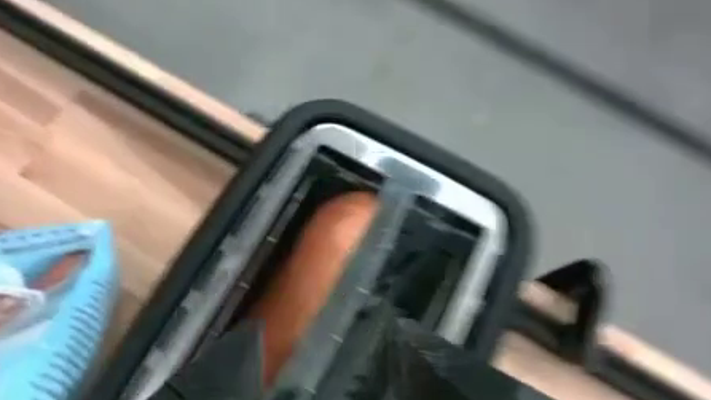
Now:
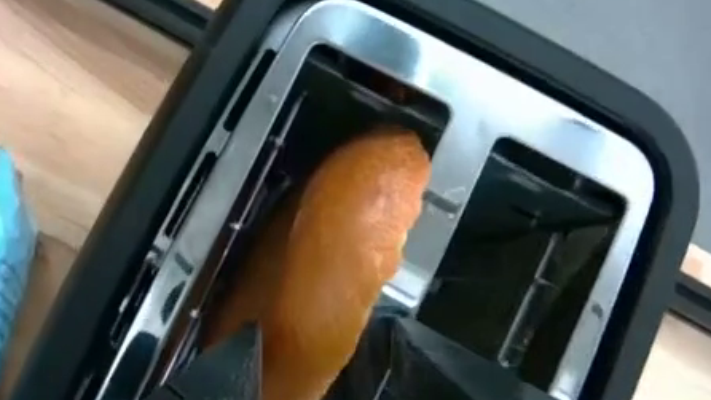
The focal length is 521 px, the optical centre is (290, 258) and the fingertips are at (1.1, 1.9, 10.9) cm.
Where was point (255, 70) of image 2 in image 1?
[284, 159]
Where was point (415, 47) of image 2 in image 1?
[375, 151]
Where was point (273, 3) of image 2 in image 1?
[296, 127]
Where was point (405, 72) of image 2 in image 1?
[369, 163]
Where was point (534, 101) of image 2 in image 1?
[436, 177]
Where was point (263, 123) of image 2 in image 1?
[289, 185]
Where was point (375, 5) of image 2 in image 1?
[353, 132]
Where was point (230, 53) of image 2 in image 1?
[273, 150]
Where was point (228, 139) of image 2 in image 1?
[272, 191]
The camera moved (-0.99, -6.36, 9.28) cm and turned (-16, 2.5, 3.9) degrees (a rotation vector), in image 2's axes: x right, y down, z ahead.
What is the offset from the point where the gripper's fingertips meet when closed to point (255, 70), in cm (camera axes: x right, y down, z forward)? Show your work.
Same point in image 1: (284, 159)
Lens distortion: small
With the camera's turn undone = (284, 159) rotated by (16, -2.5, -3.9) degrees = (247, -3)
Disparity in y = -3 - 70 = -73 px
Pixels from centre = -3 - 258 = -261 px
Depth = (focal length * move down - pixels from centre * move ahead) / disparity = (521 * (-6.36) - (-261) * 9.28) / (-73) = (-3313.56 - (-2422.08)) / (-73) = -891.48 / (-73) = 12.2 cm
Right of the camera = (x - centre x) * depth / focal length = (255 - 290) * 12.2 / 521 = -0.8 cm
Down from the camera = (y - centre y) * depth / focal length = (70 - 258) * 12.2 / 521 = -4.4 cm
From the fingertips = (right, down, depth) - fingertips = (-0.8, -4.4, 12.2) - (1.1, 1.9, 10.9) = (-1.9, -6.3, 1.3) cm
Between the fingers? no
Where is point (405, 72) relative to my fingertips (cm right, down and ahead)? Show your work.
Same point in image 1: (369, 163)
Lens distortion: small
With the camera's turn undone = (369, 163) rotated by (16, -2.5, -3.9) degrees = (340, -4)
Disparity in y = -4 - 72 = -76 px
Pixels from centre = -4 - 258 = -262 px
Depth = (focal length * move down - pixels from centre * move ahead) / disparity = (521 * (-6.36) - (-262) * 9.28) / (-76) = (-3313.56 - (-2431.36)) / (-76) = -882.2 / (-76) = 11.6 cm
Right of the camera = (x - centre x) * depth / focal length = (405 - 290) * 11.6 / 521 = 2.6 cm
Down from the camera = (y - centre y) * depth / focal length = (72 - 258) * 11.6 / 521 = -4.1 cm
From the fingertips = (right, down, depth) - fingertips = (2.6, -4.1, 11.6) - (1.1, 1.9, 10.9) = (1.5, -6.0, 0.7) cm
Between the fingers? no
